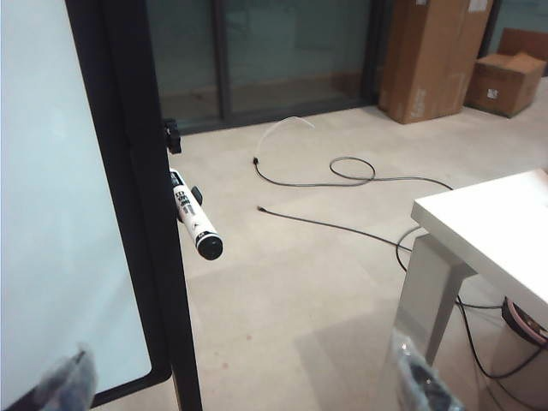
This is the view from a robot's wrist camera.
Determine whether the gripper is lined up with the small black bracket at 173,136 to a tolerance of 3cm. no
How far ahead of the fingertips, along the approach axis, is the pen at 196,225? Reply in plain English. The fingertips would draw even with the pen at 196,225 after a forward move of 13.2cm.
Tell me the along-axis distance from the gripper's tips to the small black bracket at 173,136. Reply in plain English. For the fingertips to be even with the small black bracket at 173,136, the arm must advance 16.6cm.
how far left or right do the fingers have to go to be in line with the pen at 196,225
Reply in plain English. In the left-right direction, the pen at 196,225 is displaced from the claw by 4.4cm to the left.
